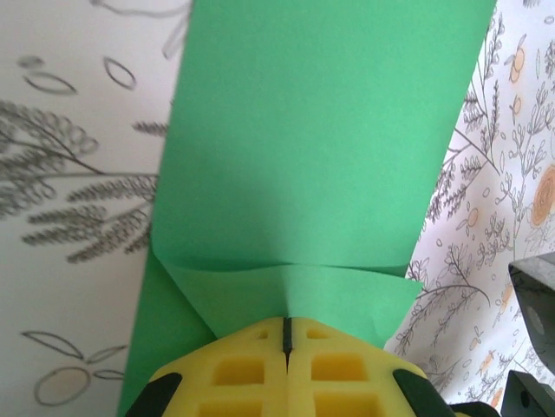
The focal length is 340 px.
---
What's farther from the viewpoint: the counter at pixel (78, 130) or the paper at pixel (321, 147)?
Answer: paper
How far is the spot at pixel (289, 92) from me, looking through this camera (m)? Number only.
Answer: 0.078
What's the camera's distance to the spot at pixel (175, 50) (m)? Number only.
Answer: 0.061
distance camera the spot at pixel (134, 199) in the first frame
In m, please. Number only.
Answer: 0.063
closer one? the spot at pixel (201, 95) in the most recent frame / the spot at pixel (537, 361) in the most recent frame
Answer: spot at pixel (201, 95) in the most recent frame
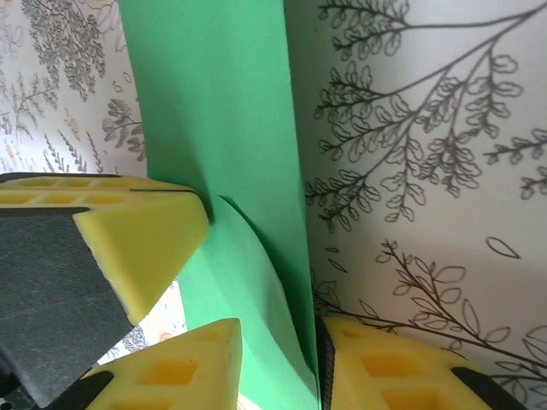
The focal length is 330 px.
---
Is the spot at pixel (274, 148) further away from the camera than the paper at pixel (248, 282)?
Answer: No.
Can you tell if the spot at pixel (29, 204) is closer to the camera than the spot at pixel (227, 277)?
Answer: Yes.
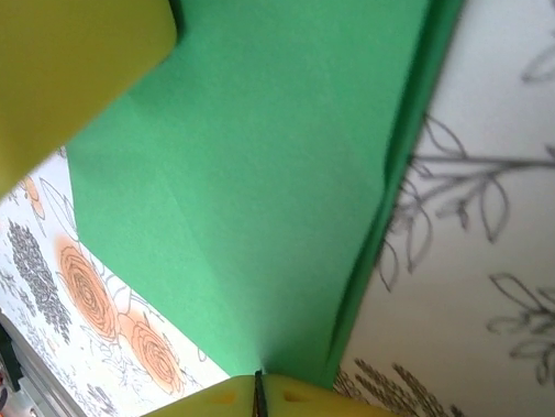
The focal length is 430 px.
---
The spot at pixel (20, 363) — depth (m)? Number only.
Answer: 0.335
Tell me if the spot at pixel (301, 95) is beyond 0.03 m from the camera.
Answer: Yes.
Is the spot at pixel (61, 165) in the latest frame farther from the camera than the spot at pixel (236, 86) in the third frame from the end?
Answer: Yes.
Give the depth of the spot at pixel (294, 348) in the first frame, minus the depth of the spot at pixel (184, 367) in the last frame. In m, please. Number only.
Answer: -0.046
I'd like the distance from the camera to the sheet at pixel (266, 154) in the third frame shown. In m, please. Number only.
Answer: 0.067
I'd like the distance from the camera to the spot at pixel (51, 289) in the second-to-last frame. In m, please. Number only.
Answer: 0.084
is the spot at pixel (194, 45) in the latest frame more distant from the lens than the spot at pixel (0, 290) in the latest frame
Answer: No.
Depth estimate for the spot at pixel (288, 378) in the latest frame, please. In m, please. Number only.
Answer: 0.083
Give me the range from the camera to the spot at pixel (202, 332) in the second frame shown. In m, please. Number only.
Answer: 0.080
